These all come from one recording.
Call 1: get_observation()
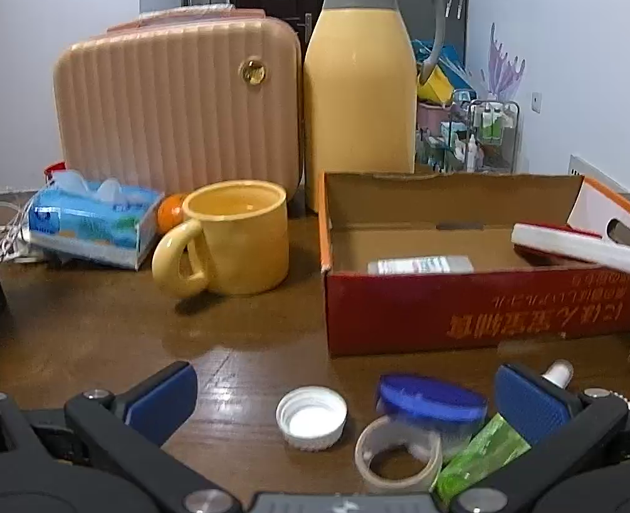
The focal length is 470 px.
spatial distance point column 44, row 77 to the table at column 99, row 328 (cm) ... 282.9
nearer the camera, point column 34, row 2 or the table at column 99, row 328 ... table at column 99, row 328
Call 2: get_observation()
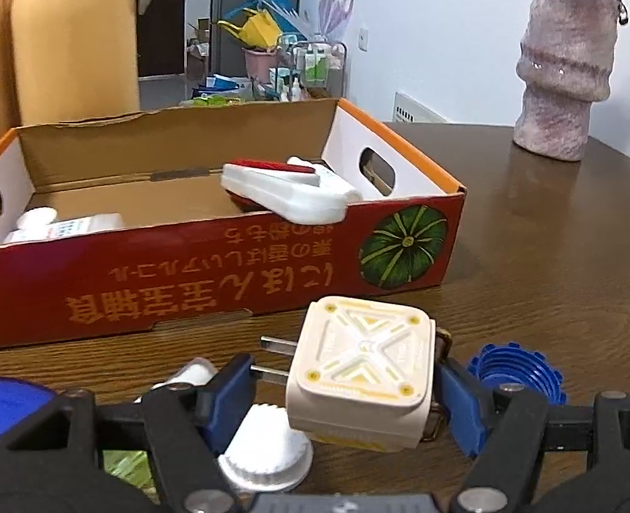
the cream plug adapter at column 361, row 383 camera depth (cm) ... 12.5
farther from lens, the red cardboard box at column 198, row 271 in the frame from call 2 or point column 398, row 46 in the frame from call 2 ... point column 398, row 46 in the frame from call 2
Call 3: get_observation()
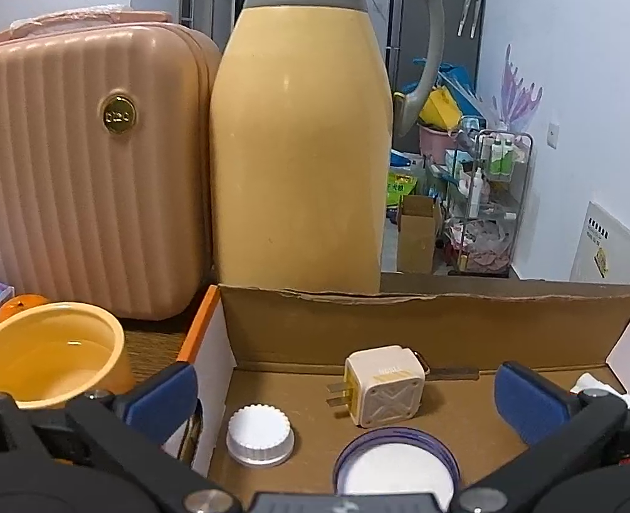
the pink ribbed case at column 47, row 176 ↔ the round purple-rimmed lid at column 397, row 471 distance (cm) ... 31.1
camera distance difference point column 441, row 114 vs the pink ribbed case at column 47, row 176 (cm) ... 200.8
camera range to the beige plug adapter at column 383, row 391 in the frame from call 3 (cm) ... 26.9
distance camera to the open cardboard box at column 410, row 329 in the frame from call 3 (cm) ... 31.3
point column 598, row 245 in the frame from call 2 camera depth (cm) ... 37.2
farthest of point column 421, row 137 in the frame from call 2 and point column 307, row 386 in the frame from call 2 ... point column 421, row 137 in the frame from call 2
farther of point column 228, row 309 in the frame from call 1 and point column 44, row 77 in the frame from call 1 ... point column 44, row 77 in the frame from call 1
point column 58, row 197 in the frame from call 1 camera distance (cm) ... 44.1
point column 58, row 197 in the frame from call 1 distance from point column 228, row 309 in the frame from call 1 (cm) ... 22.8
